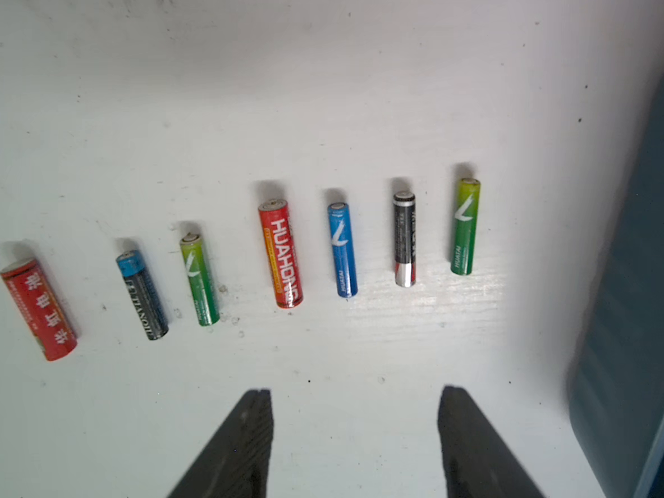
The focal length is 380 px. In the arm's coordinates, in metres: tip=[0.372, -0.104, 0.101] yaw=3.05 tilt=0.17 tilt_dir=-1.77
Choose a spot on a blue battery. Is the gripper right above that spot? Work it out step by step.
Blue battery: at (339, 210)
Spot straight below the gripper: (356, 251)
Gap right in the picture ≈ -0.008 m
Gap up in the picture ≈ 0.020 m
Picture right, in the arm's axes = (cos(yaw), sin(yaw)) = (cos(3.05), sin(3.05)) = (-0.996, 0.091)
Picture up, in the arm's axes = (-sin(yaw), cos(yaw)) = (-0.091, -0.996)
Move = gap right · picture right + gap up · picture up = -0.008 · (-0.996, 0.091) + 0.020 · (-0.091, -0.996) = (0.006, -0.021) m
New position = tip + move = (0.372, -0.104) + (0.006, -0.021) = (0.378, -0.125) m
Length of the move = √(0.006² + (-0.021)²) = 0.022 m
Lined up (within 0.02 m)? 0.022 ≥ 0.02, so no
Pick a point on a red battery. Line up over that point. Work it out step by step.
Red battery: at (24, 278)
Spot straight below the gripper: (356, 251)
Gap right in the picture ≈ -0.156 m
Gap up in the picture ≈ -0.010 m
Picture right, in the arm's axes = (cos(yaw), sin(yaw)) = (cos(3.05), sin(3.05)) = (-0.996, 0.091)
Picture up, in the arm's axes = (-sin(yaw), cos(yaw)) = (-0.091, -0.996)
Move = gap right · picture right + gap up · picture up = -0.156 · (-0.996, 0.091) + (-0.010) · (-0.091, -0.996) = (0.156, -0.004) m
New position = tip + move = (0.372, -0.104) + (0.156, -0.004) = (0.528, -0.108) m
Length of the move = √(0.156² + (-0.004)²) = 0.156 m
Lined up before moving (within 0.02 m)? 0.156 ≥ 0.02, so no
